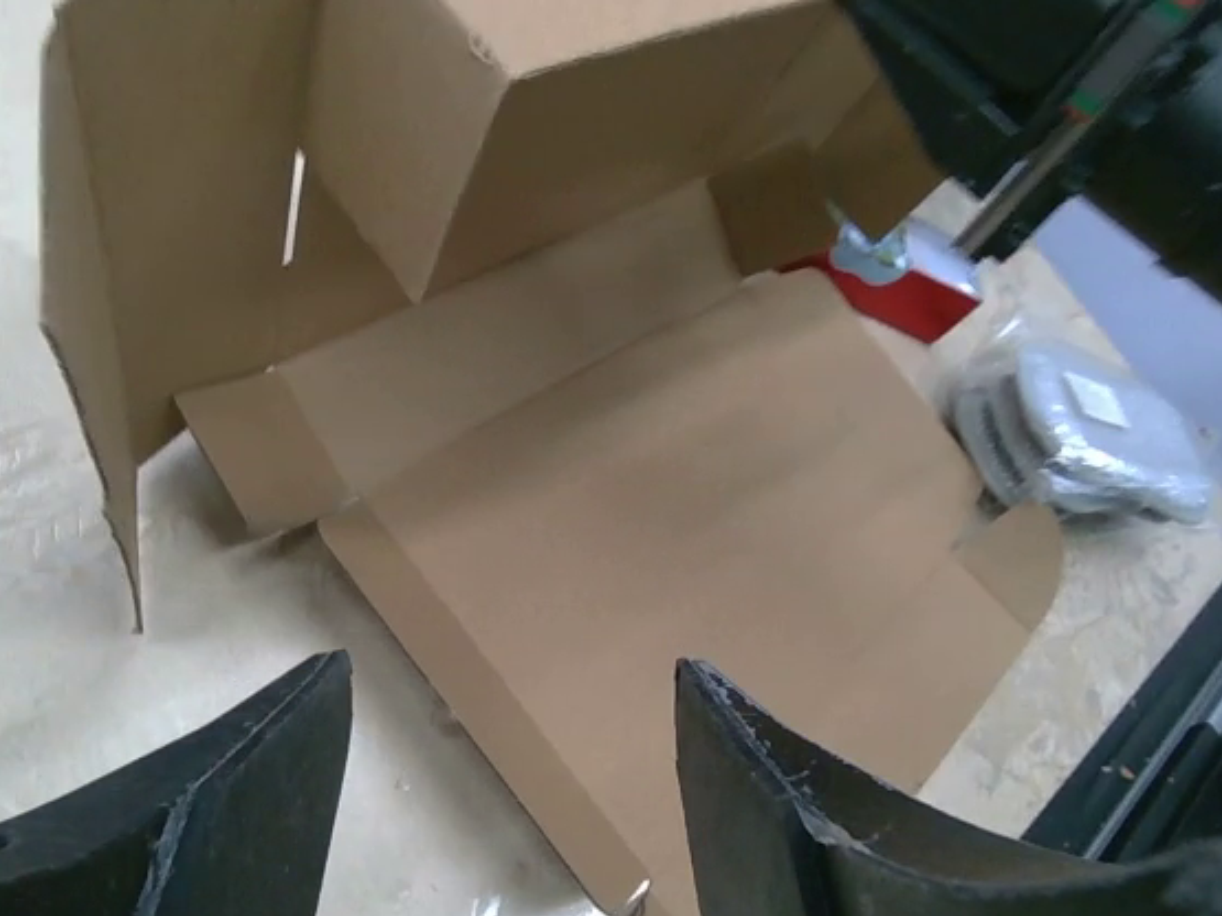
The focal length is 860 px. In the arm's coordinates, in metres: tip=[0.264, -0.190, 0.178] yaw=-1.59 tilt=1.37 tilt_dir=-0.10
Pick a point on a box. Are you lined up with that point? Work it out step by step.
Box: at (478, 131)
Spot straight below the gripper: (346, 835)
Offset right in the image ≈ -0.019 m, ignoring height (the point only appears right of the landing spot because of the viewpoint)
Offset up in the image ≈ 0.104 m
Image right, in the arm's axes = (cos(yaw), sin(yaw)) = (cos(-1.59), sin(-1.59)) = (-0.019, -1.000)
Image up, in the arm's axes = (-sin(yaw), cos(yaw)) = (1.000, -0.019)
Move = offset right * image right + offset up * image up = -0.019 * (-0.019, -1.000) + 0.104 * (1.000, -0.019) = (0.104, 0.017) m
New position = tip + move = (0.264, -0.190) + (0.104, 0.017) = (0.368, -0.173) m
Distance to move = sqrt(0.104^2 + 0.017^2) = 0.105 m
Lined up (within 0.02 m)? 0.105 >= 0.02, so no
